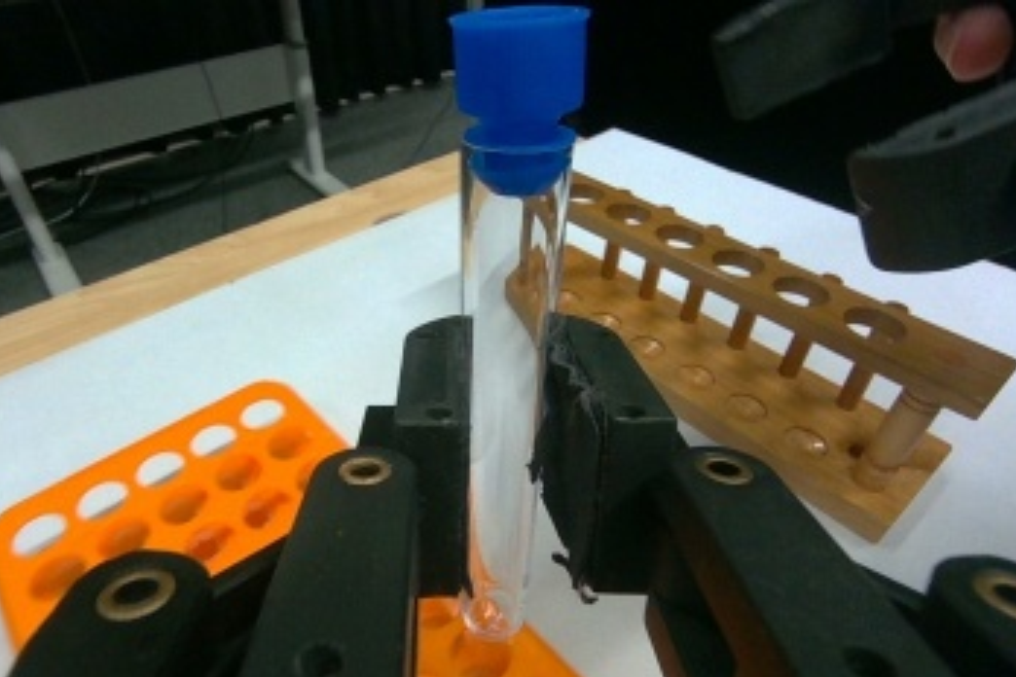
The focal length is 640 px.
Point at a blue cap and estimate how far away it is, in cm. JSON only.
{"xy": [518, 42], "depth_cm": 5.9}
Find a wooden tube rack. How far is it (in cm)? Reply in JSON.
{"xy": [853, 450], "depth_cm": 29.4}
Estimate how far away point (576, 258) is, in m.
0.417
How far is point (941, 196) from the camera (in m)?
0.096
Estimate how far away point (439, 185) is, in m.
0.575
